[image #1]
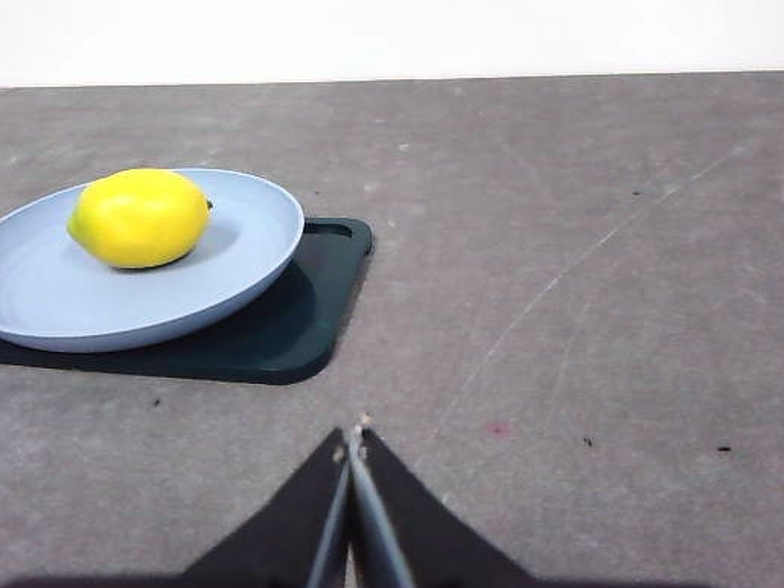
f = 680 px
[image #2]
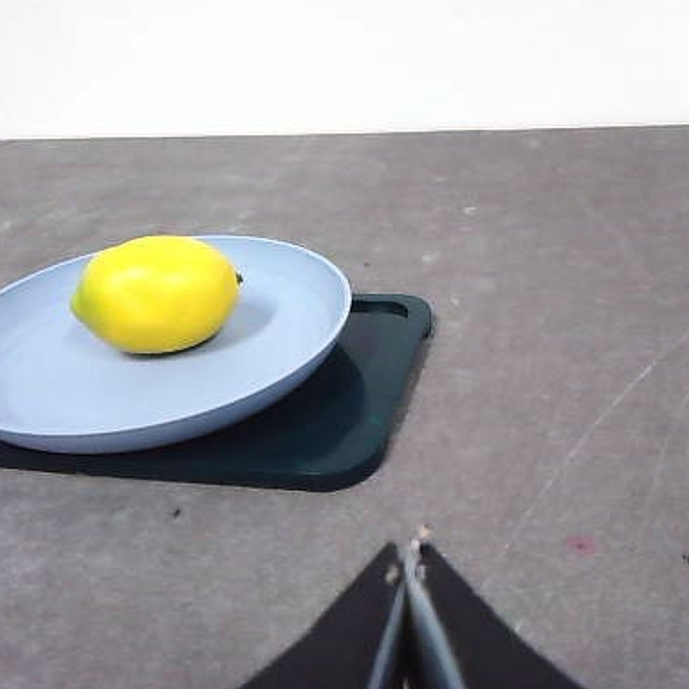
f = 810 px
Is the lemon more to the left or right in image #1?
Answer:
Left
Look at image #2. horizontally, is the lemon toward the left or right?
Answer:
Left
